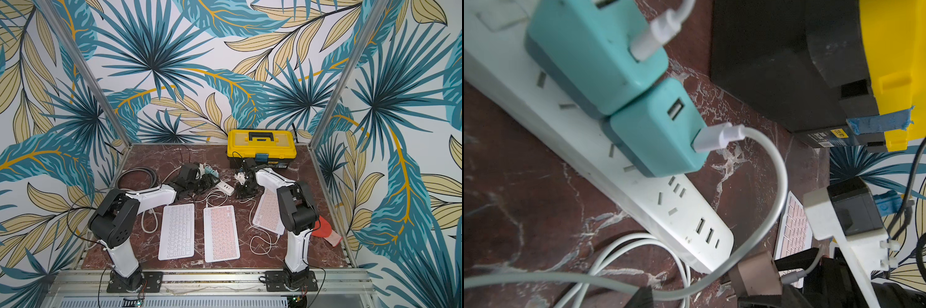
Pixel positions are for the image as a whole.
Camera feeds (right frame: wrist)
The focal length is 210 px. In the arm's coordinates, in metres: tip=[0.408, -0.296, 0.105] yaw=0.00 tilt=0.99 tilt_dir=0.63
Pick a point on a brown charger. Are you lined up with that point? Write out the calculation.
Brown charger: at (757, 273)
Spot straight below the gripper: (625, 256)
Error right in the picture ≈ 0.109 m
Error up in the picture ≈ -0.033 m
Picture right, in the arm's axes = (cos(yaw), sin(yaw)) = (cos(0.00), sin(0.00)) = (1.000, 0.000)
Picture up, in the arm's axes = (-sin(yaw), cos(yaw)) = (0.000, 1.000)
Move = error right × picture right + error up × picture up = 0.109 × (1.000, 0.000) + (-0.033) × (0.000, 1.000) = (0.109, -0.033) m
Target = tip + move = (0.408, -0.296) + (0.109, -0.033) = (0.517, -0.329) m
Length of the move = √(0.109² + (-0.033)²) = 0.114 m
Lined up (within 0.02 m)? 0.114 ≥ 0.02, so no
